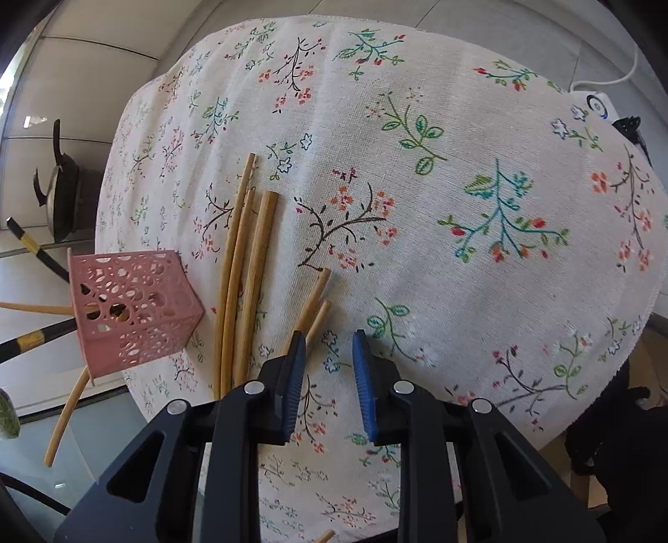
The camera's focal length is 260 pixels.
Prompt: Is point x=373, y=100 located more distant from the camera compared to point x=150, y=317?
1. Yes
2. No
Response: 2

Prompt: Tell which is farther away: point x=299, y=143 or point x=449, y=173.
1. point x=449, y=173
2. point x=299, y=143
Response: 2

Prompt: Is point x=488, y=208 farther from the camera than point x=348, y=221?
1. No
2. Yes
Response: 1

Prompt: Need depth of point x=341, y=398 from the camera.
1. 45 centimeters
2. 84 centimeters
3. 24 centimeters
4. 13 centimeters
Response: 4

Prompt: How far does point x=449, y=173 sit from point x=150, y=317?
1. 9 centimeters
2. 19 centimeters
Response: 2

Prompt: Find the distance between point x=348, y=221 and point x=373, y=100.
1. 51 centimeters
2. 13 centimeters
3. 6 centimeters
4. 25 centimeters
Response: 3

